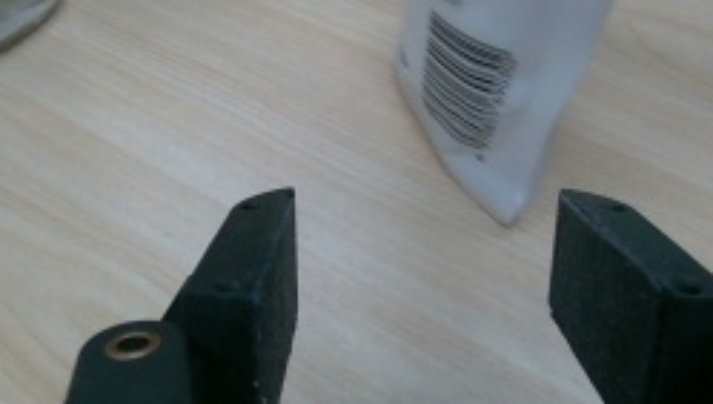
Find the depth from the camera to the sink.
sink not visible
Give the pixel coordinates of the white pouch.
(516, 12)
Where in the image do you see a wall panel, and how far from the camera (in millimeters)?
not in frame
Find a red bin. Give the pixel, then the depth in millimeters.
red bin not visible
